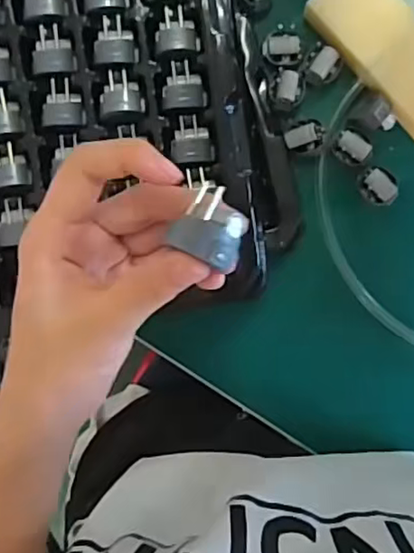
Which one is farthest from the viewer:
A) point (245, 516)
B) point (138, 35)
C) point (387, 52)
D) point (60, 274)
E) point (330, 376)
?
point (330, 376)

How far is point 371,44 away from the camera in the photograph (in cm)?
39.5

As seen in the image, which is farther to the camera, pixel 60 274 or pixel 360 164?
pixel 360 164

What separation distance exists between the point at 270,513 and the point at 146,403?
25.5 cm

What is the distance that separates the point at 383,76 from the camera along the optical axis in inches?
15.77

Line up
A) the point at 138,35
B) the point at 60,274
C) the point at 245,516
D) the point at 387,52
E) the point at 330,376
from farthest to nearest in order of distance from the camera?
the point at 330,376 → the point at 387,52 → the point at 138,35 → the point at 245,516 → the point at 60,274

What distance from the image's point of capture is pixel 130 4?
1.166 ft

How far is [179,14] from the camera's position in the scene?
35.7 centimetres

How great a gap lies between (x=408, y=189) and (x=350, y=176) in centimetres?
4.3

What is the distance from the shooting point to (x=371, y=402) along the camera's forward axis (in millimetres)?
430

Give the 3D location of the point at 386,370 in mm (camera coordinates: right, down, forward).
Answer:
(126, 65, 429)

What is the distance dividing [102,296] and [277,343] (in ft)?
0.725

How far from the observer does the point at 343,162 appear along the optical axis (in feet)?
1.371

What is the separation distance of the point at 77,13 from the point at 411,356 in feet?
1.020

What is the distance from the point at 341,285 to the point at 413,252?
57 millimetres

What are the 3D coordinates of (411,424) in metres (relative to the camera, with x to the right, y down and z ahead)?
(0.142, 0.101, 0.426)

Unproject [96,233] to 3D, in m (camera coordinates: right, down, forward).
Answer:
(-0.046, -0.018, 0.255)

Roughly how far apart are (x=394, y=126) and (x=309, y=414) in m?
0.211

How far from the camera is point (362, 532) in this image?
0.992ft

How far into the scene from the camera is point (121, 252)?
0.270 metres

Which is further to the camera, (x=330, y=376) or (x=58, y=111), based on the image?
(x=330, y=376)

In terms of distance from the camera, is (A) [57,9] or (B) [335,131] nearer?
(A) [57,9]

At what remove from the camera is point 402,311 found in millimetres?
429
